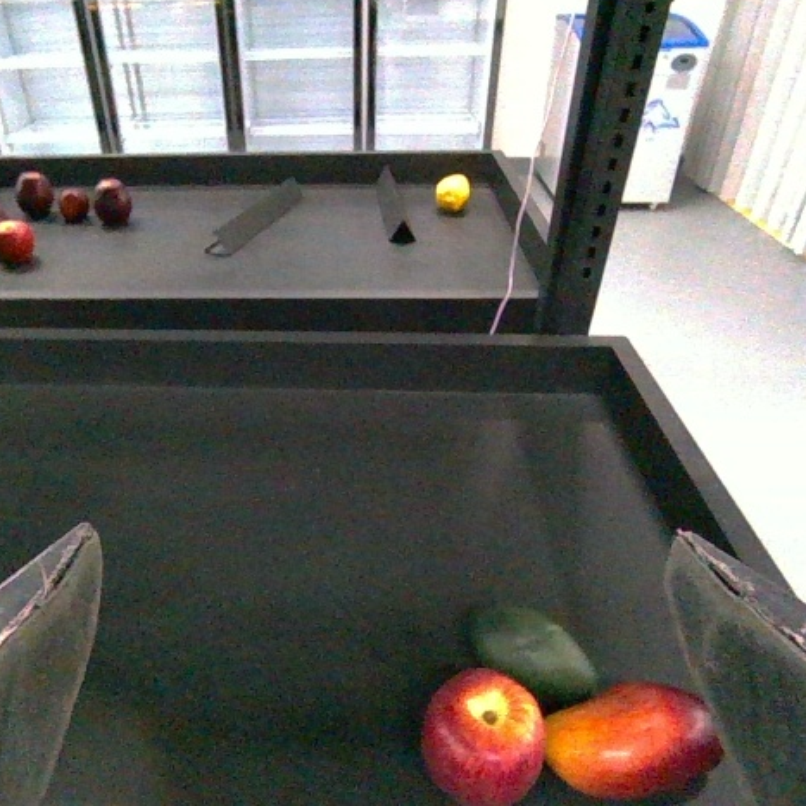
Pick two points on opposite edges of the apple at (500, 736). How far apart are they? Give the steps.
Real size ≈ 7.7 cm
Edges: (421, 736), (544, 736)
Size in pixels = 544 - 421 = 123 px
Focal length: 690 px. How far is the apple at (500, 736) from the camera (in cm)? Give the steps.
Depth = focal length × real size / size in pixels = 690 × 7.7 / 123 = 43.2 cm
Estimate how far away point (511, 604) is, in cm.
58.4
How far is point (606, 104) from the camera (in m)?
0.685
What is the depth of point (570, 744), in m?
0.444
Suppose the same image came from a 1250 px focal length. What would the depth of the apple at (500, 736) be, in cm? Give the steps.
Depth = focal length × real size / size in pixels = 1250 × 7.7 / 123 = 78.3 cm
